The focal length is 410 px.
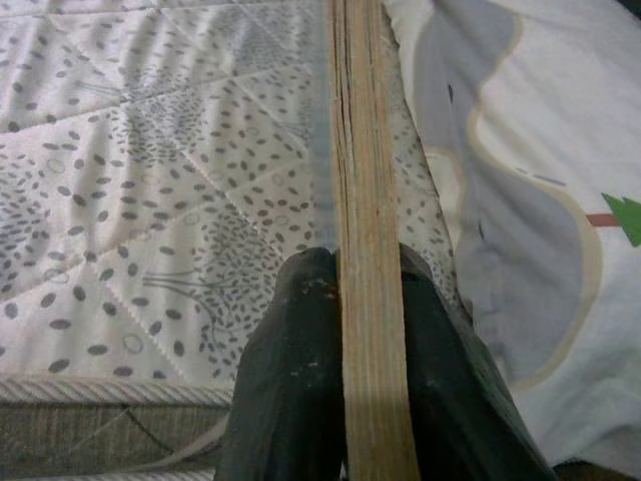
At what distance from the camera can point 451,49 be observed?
0.402 m

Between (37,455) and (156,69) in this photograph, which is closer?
(37,455)

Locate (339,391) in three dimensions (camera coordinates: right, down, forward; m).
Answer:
(0.002, 0.021, 0.057)

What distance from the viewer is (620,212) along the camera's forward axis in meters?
0.257

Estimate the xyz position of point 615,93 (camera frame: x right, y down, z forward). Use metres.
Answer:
(0.224, -0.113, 0.312)

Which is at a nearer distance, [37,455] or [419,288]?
[419,288]

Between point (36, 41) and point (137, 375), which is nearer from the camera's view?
point (137, 375)

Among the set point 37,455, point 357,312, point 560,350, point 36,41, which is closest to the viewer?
point 357,312

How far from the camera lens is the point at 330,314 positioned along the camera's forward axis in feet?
0.210

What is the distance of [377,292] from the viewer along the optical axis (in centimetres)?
6.2

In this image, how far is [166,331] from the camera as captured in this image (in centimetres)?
22.6

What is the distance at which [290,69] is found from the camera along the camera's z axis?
1.362 ft

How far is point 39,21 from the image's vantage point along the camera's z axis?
0.307 metres

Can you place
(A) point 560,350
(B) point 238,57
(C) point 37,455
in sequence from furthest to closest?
1. (B) point 238,57
2. (A) point 560,350
3. (C) point 37,455

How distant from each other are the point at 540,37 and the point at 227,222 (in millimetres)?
309

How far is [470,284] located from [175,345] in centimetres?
21.9

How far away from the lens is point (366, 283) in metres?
0.063

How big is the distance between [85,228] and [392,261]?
0.230m

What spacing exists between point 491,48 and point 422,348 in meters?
0.379

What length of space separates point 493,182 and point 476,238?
4.6cm

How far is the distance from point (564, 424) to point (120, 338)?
0.886 ft

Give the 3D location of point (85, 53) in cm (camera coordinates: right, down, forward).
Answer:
(-18.3, -14.3, 31.0)

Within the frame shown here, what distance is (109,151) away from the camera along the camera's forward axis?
0.271 m
